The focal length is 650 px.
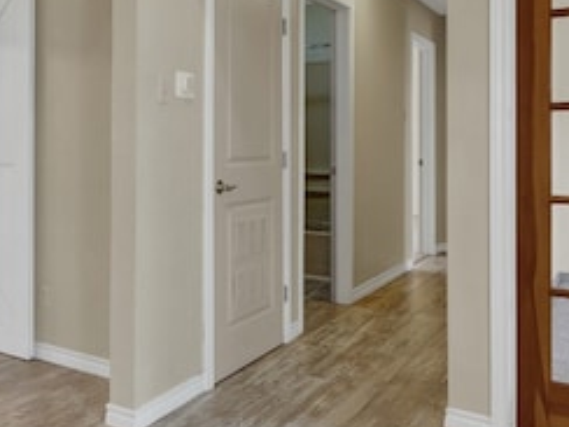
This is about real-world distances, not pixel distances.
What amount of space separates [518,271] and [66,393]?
2.08m

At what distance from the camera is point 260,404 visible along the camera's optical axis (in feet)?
10.6

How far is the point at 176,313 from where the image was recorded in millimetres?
3065

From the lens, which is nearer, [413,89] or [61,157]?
[61,157]

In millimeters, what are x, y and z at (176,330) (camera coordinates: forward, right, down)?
(3079, -525, 542)

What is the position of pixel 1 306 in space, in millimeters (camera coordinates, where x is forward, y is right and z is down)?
(3639, -1676, 571)

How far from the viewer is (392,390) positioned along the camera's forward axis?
3550 mm

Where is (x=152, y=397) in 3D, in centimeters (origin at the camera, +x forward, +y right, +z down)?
(291, -60, 81)

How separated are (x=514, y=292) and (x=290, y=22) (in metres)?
2.01

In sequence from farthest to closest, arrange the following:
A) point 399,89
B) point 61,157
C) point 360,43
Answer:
1. point 399,89
2. point 360,43
3. point 61,157

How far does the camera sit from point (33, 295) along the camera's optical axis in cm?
355

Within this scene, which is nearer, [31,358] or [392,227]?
[31,358]

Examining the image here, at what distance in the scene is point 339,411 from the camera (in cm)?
324

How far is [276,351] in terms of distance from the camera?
13.3 feet

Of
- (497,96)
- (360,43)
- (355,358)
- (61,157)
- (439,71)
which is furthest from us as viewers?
(439,71)

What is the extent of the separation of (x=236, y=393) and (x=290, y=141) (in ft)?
5.12

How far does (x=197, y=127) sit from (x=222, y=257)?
725 mm

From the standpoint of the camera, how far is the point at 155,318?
114 inches

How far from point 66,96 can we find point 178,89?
31.7 inches

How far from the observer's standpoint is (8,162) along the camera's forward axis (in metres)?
3.50

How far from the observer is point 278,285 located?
4.07 meters

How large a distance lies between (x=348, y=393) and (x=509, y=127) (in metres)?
1.48

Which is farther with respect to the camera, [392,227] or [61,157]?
[392,227]
